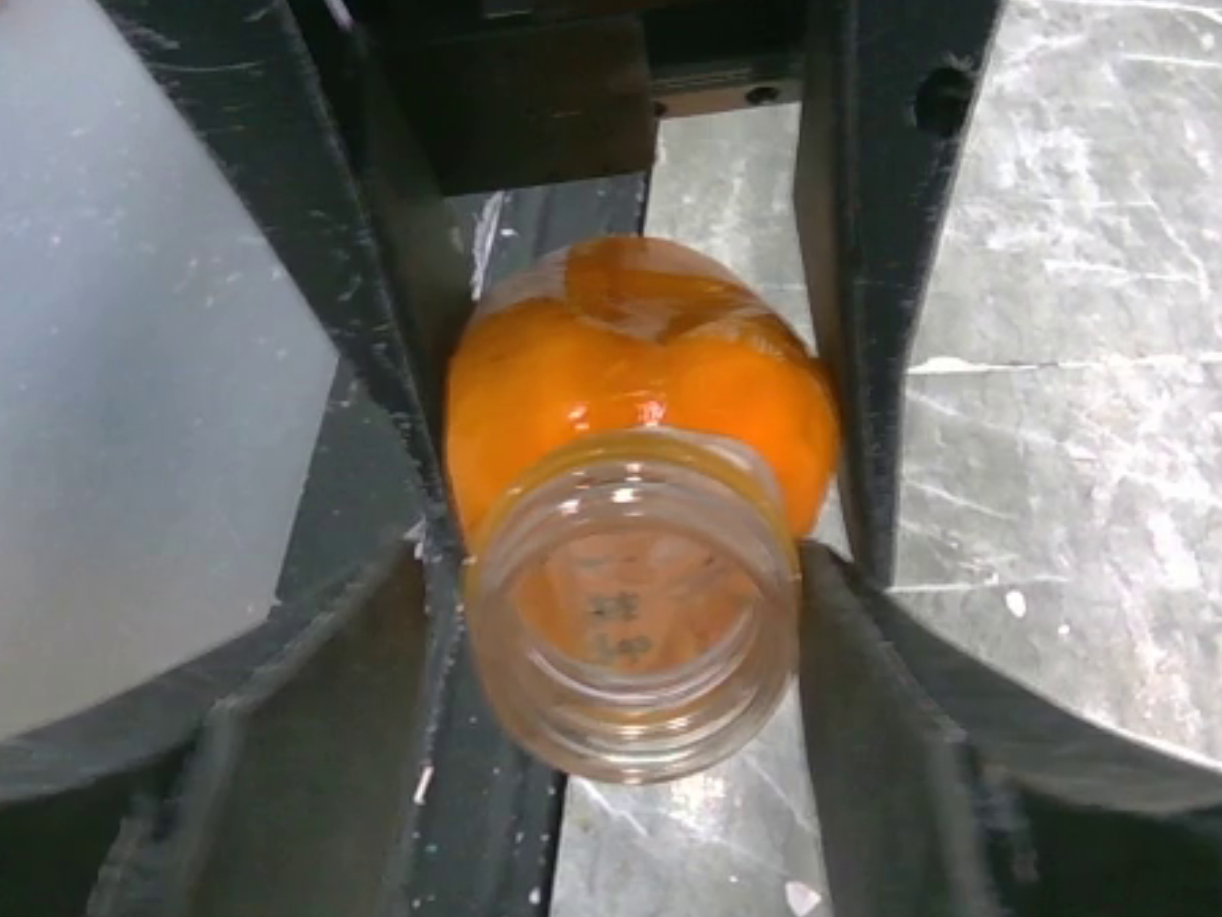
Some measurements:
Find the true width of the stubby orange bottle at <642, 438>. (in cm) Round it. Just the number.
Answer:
5
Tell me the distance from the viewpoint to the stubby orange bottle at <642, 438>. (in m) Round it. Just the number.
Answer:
0.13
